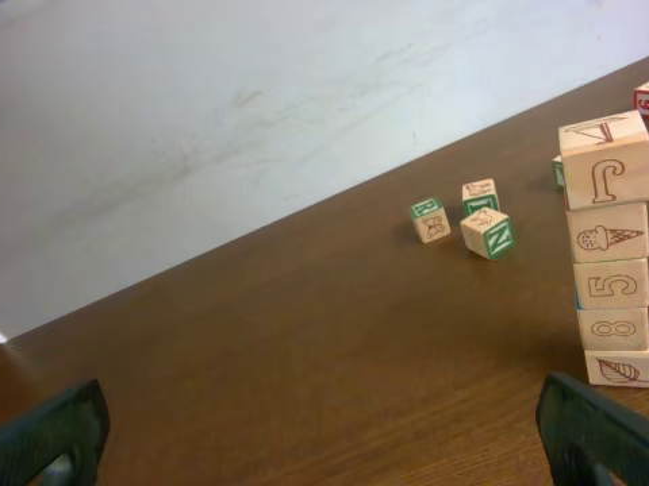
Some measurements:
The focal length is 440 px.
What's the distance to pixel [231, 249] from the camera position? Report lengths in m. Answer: About 0.623 m.
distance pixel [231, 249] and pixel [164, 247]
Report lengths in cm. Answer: About 10.5 cm.
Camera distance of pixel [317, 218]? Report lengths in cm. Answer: About 59.3 cm.
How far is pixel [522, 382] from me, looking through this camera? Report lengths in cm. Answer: About 27.3 cm.
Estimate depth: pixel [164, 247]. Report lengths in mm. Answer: About 643 mm.
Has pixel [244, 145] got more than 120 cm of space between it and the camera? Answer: No.
